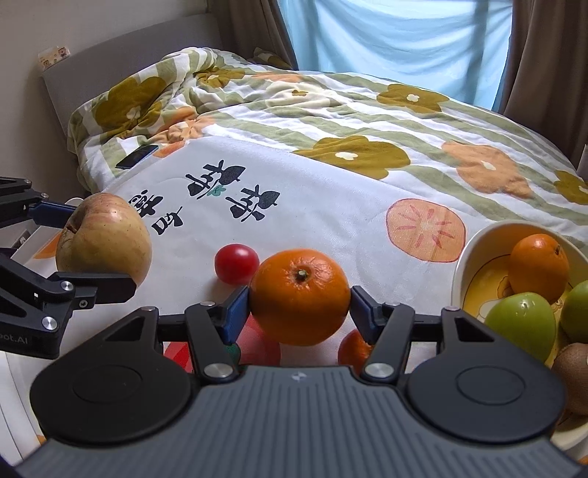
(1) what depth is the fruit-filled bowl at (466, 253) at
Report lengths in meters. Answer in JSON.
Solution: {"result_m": 0.170}
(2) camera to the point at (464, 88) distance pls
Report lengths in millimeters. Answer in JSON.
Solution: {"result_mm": 1109}
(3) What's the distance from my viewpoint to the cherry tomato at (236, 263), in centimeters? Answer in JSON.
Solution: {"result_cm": 19.4}
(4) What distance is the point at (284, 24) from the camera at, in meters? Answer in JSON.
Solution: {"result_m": 1.289}
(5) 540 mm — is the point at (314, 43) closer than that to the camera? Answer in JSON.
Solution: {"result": false}
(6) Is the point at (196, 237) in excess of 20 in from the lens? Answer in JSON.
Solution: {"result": false}
